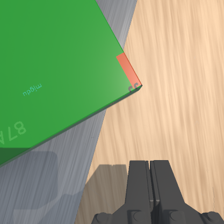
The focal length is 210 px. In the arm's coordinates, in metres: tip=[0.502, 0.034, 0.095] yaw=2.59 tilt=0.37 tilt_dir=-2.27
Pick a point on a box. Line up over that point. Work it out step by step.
Box: at (34, 74)
Spot straight below the gripper: (138, 154)
Error right in the image ≈ -0.083 m
Error up in the image ≈ 0.071 m
Image right, in the arm's axes = (cos(yaw), sin(yaw)) = (cos(2.59), sin(2.59)) = (-0.852, 0.524)
Image up, in the arm's axes = (-sin(yaw), cos(yaw)) = (-0.524, -0.852)
Move = error right · image right + error up · image up = -0.083 · (-0.852, 0.524) + 0.071 · (-0.524, -0.852) = (0.034, -0.104) m
Goal = tip + move = (0.502, 0.034) + (0.034, -0.104) = (0.536, -0.070) m
Distance to move = √(0.034² + (-0.104)²) = 0.109 m
Already lined up (within 0.02 m)? 0.109 ≥ 0.02, so no
